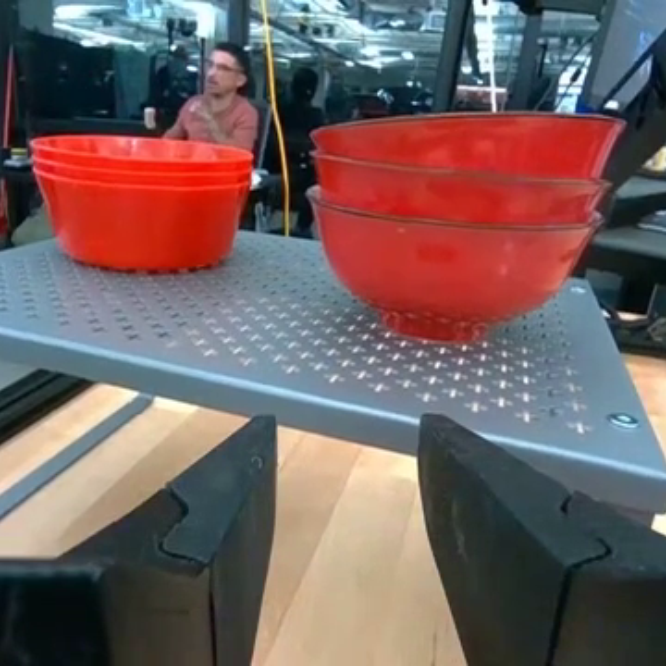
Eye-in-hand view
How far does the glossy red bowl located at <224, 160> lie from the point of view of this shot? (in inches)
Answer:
Measured from the camera, the glossy red bowl located at <224, 160> is 13.9 inches away.
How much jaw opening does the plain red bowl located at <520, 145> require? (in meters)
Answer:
The width of the plain red bowl located at <520, 145> is 0.018 meters.
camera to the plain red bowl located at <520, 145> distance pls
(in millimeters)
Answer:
The z-distance from the camera to the plain red bowl located at <520, 145> is 199 millimeters.
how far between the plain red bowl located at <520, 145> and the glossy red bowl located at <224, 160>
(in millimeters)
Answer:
Measured in 3D, the distance from the plain red bowl located at <520, 145> to the glossy red bowl located at <224, 160> is 199 millimeters.
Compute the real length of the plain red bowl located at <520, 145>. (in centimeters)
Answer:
The physical length of the plain red bowl located at <520, 145> comes to roughly 10.9 centimeters.
